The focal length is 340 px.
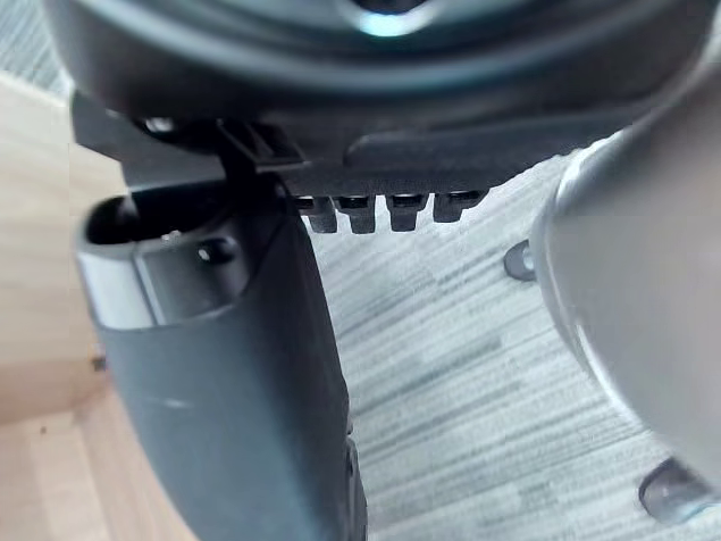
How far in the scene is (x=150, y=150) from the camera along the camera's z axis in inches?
1.94

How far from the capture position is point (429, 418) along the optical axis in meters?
0.582

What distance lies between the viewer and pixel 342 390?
0.084 metres

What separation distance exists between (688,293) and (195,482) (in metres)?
0.123

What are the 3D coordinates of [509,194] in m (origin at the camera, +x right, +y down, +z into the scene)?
(0.241, -0.122, 0.552)

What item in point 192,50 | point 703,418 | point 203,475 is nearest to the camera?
point 192,50

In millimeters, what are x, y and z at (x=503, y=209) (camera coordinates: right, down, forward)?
(233, -99, 554)

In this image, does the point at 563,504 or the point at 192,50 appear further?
the point at 563,504

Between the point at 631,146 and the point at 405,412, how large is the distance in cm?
57.7

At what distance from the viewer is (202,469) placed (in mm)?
60

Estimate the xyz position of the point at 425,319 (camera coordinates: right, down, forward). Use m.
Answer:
(0.113, 0.086, 0.595)

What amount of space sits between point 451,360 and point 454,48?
580 mm

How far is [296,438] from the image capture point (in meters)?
0.063

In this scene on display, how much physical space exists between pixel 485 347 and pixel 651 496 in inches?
11.68

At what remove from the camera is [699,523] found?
43.9 centimetres

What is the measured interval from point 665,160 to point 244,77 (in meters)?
0.106

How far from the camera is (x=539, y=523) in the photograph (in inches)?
20.19

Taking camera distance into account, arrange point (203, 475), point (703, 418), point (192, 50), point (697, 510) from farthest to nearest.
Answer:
point (697, 510) > point (703, 418) > point (203, 475) > point (192, 50)

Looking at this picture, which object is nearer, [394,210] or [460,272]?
[394,210]

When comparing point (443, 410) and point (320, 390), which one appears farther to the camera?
point (443, 410)

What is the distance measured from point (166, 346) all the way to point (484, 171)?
65 mm

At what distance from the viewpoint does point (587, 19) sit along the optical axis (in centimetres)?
3.8

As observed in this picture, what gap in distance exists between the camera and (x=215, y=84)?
42 millimetres
